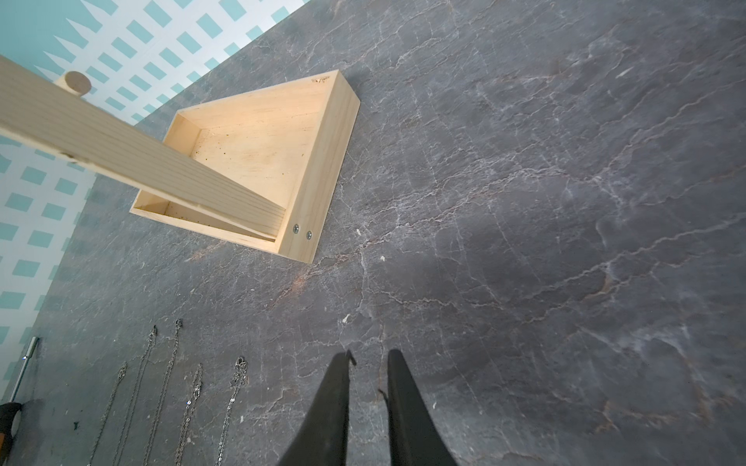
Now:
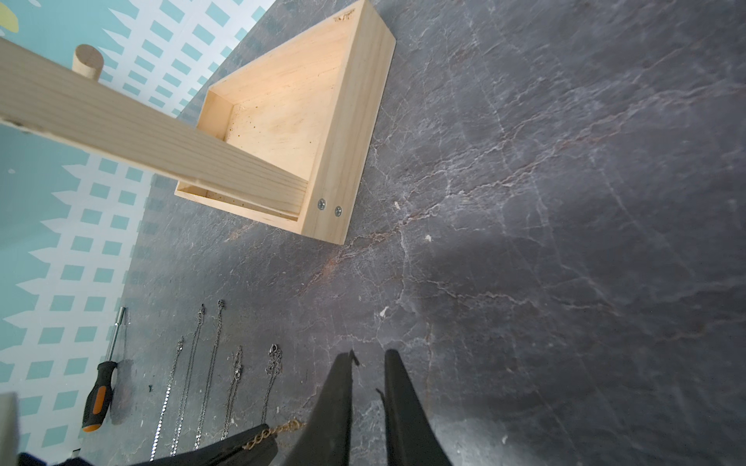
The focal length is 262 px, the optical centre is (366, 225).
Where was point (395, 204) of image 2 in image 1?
[357, 231]
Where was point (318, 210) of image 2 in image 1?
[293, 233]
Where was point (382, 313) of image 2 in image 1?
[345, 320]
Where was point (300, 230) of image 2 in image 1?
[276, 250]
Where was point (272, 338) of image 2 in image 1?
[237, 352]
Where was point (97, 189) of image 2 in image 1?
[15, 200]
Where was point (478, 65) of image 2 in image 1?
[420, 132]
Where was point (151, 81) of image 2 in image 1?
[101, 92]
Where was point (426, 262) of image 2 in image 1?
[381, 277]
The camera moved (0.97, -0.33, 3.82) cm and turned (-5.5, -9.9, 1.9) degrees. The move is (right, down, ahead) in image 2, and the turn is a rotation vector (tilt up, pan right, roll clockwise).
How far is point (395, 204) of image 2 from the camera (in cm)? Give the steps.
Same point in image 1: (357, 231)
Lens distortion: small
Without the rotation = (357, 231) rotated by (5.5, 9.9, -1.9) degrees = (402, 205)
Shift in x = 402 - 395 = 7 px, too small to triangulate
Depth ~ 16.5 cm
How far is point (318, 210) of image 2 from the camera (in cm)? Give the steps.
Same point in image 1: (293, 233)
Lens distortion: small
Without the rotation = (293, 233) rotated by (5.5, 9.9, -1.9) degrees = (340, 210)
Shift in x = 340 - 318 = 22 px
Pixels from centre = 340 - 366 = -26 px
Depth = (focal length * move right - pixels from centre * move ahead) / shift = (262 * 0.97 - (-26) * 3.82) / 22 = (254.14 - (-99.32)) / 22 = 353.46 / 22 = 16.1 cm
